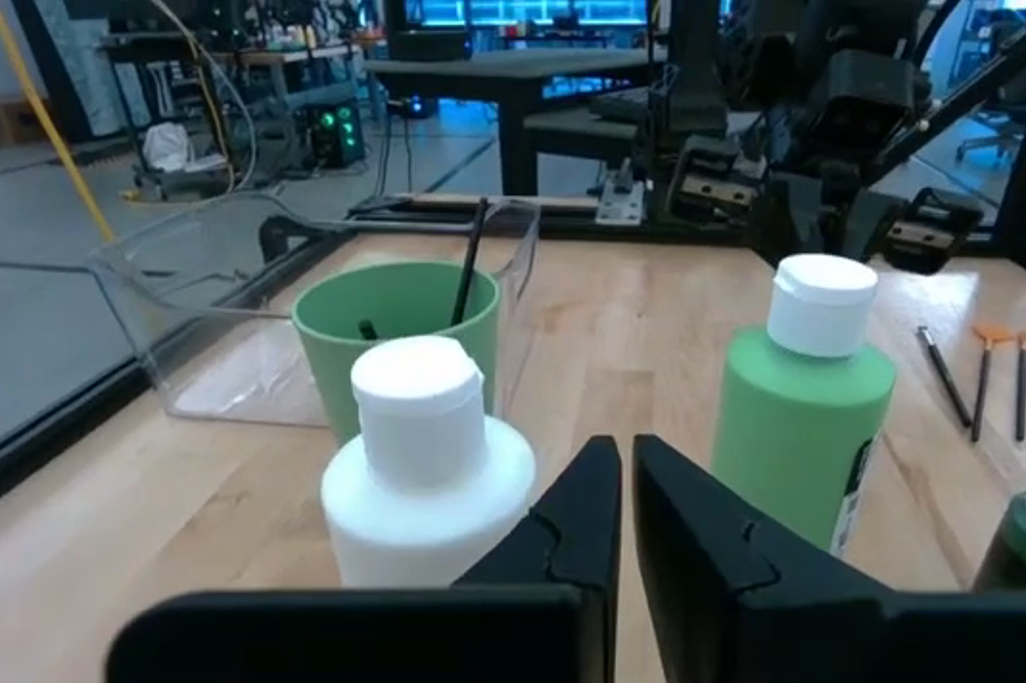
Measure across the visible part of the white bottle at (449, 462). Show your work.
True size ≈ 4.8 cm
Endpoints: (330, 462), (534, 462)
Size in pixels = 534 − 330 = 204 px
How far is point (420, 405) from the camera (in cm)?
12.4
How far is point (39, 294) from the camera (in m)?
2.557
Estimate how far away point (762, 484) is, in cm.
19.2
